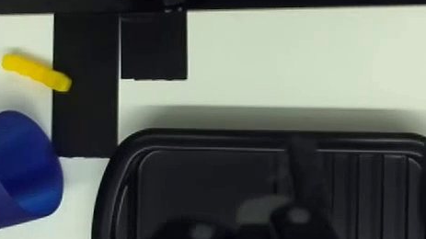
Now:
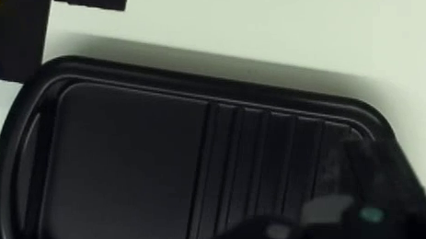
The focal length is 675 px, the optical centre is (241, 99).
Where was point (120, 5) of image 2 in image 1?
[183, 75]
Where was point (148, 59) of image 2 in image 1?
[215, 120]
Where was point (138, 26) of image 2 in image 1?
[201, 91]
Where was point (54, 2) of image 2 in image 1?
[122, 80]
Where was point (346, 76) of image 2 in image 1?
[397, 112]
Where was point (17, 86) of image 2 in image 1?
[103, 162]
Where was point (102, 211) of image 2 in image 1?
out of view
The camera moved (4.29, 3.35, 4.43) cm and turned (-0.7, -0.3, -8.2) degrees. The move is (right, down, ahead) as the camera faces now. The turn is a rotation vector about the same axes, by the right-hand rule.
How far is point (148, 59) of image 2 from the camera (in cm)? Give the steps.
Same point in image 1: (215, 120)
Lens distortion: small
Without the rotation = (215, 120) rotated by (0.7, 0.3, 8.2) degrees = (216, 108)
Disparity in x = 216 - 148 = 68 px
Pixels from centre = 216 - 241 = -25 px
Depth = (focal length × move right - pixels from centre × move ahead) / disparity = (675 × 4.29 - (-25) × 4.43) / 68 = (2895.75 - (-110.75)) / 68 = 3006.5 / 68 = 44.2 cm
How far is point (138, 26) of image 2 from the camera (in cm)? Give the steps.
Same point in image 1: (201, 91)
Lens distortion: small
Without the rotation = (201, 91) rotated by (0.7, 0.3, 8.2) degrees = (207, 77)
Disparity in x = 207 - 138 = 69 px
Pixels from centre = 207 - 241 = -34 px
Depth = (focal length × move right - pixels from centre × move ahead) / disparity = (675 × 4.29 - (-34) × 4.43) / 69 = (2895.75 - (-150.62)) / 69 = 3046.37 / 69 = 44.2 cm
